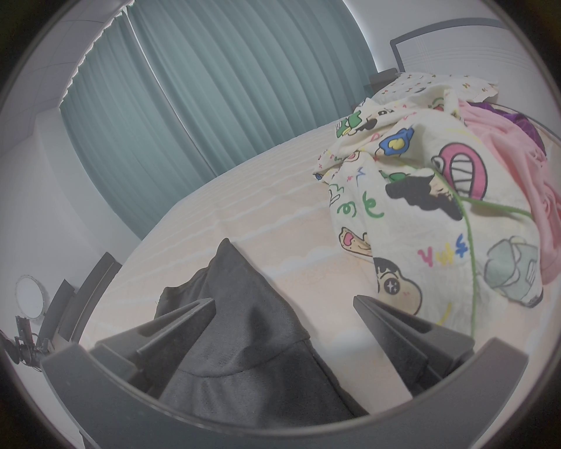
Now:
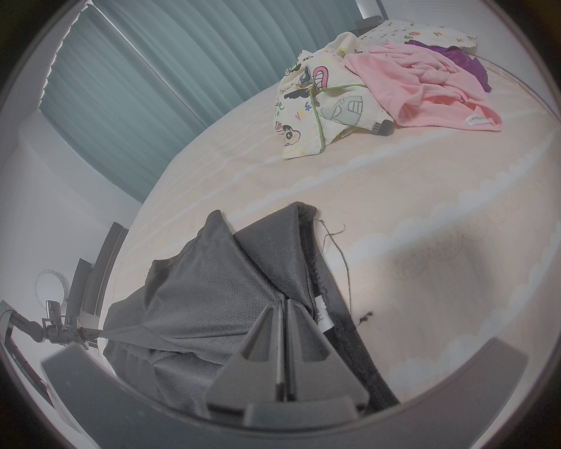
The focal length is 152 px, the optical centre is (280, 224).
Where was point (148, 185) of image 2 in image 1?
[149, 223]
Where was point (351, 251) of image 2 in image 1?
out of view
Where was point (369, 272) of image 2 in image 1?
out of view
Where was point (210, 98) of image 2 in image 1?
[223, 146]
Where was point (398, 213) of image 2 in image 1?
out of view
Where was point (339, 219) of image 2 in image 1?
out of view
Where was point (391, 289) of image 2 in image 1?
out of view
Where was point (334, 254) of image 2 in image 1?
out of view
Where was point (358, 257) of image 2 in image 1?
out of view
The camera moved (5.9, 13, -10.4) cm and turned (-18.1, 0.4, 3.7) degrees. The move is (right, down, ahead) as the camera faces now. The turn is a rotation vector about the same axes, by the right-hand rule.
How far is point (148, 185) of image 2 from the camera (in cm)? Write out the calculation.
Same point in image 1: (149, 223)
Lens distortion: too large to triangulate
Estimated depth: about 165.0 cm
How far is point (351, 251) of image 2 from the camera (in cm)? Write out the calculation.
Same point in image 1: out of view, so can't triangulate
Estimated depth: about 9.0 cm
